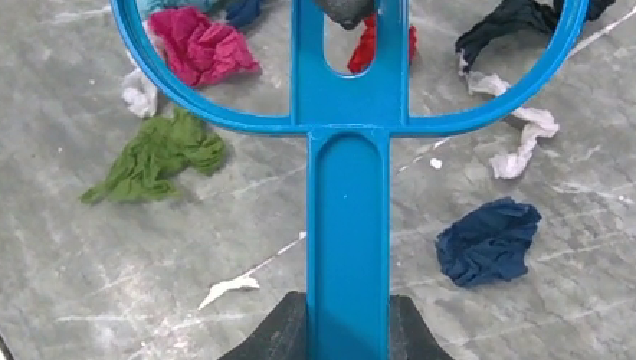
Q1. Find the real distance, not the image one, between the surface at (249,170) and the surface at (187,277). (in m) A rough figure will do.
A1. 0.07

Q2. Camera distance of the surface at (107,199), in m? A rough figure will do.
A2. 0.37

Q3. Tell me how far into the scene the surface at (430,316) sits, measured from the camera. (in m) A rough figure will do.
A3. 0.33

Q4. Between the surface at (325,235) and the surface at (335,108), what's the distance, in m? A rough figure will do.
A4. 0.03

